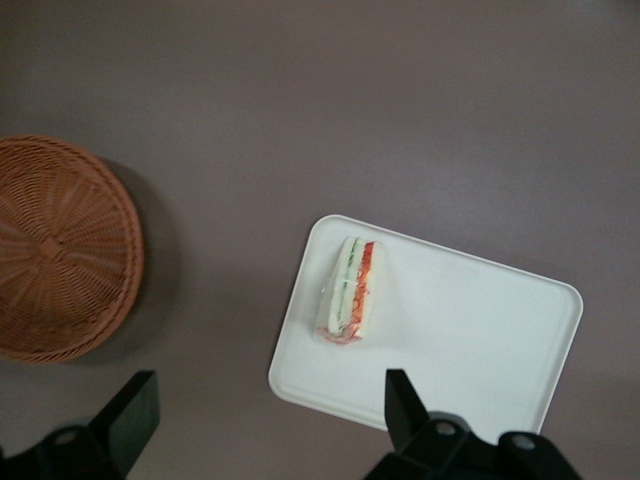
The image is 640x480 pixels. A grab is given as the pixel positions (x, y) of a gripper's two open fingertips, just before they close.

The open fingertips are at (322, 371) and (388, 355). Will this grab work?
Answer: No

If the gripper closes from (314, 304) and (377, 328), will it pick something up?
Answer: Yes

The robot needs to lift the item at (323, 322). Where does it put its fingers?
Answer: [[315, 296], [380, 315]]

